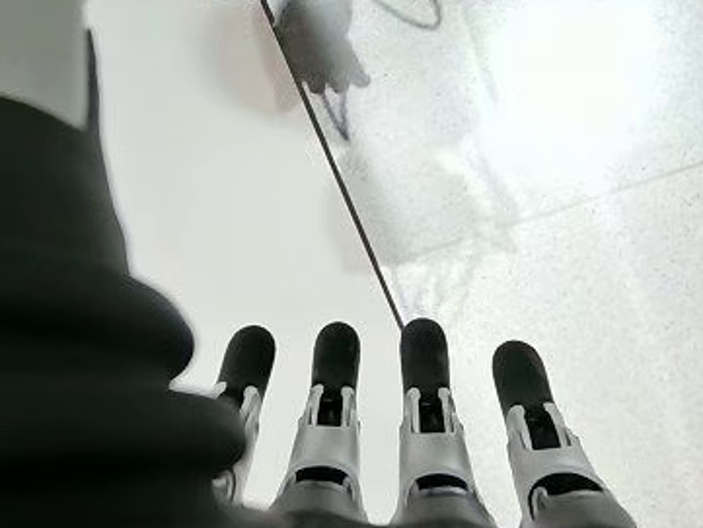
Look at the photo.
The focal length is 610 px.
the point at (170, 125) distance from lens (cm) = 33.3
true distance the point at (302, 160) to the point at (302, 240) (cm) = 7.8
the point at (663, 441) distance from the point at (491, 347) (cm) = 19.8
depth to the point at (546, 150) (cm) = 58.4
